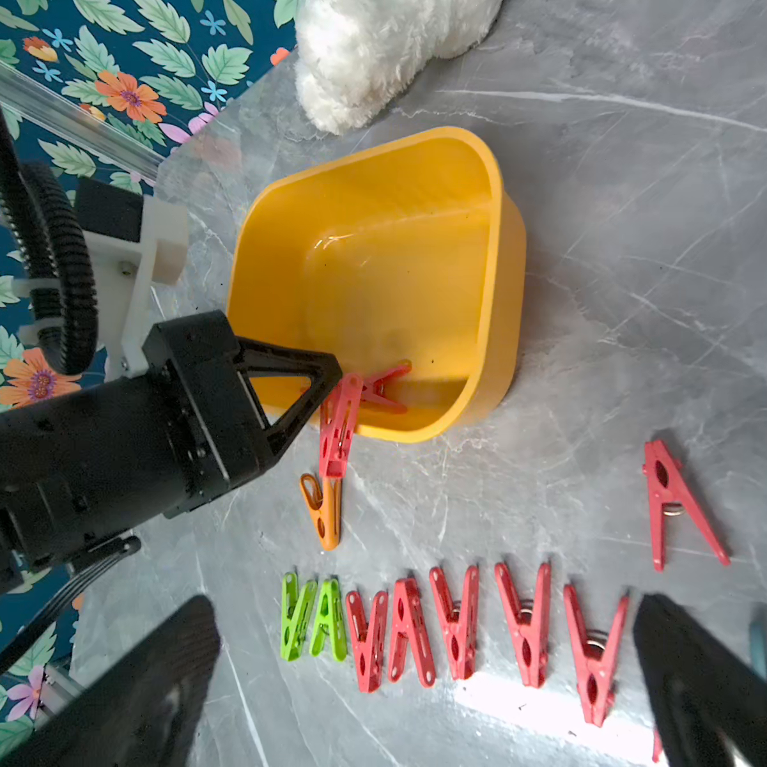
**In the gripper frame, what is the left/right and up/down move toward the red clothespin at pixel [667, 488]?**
You'd move 118 mm to the right and 46 mm down.

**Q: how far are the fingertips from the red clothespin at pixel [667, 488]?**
It measures 159 mm.

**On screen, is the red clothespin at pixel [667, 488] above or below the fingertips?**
In the camera image, the red clothespin at pixel [667, 488] is above the fingertips.

